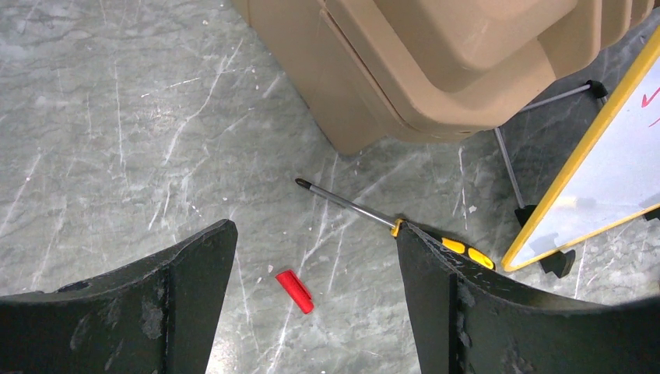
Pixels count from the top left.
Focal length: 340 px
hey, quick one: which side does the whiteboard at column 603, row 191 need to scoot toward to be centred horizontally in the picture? Left.
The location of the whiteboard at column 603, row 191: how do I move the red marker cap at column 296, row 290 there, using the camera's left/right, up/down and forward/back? Right 242 mm; up 85 mm; back 27 mm.
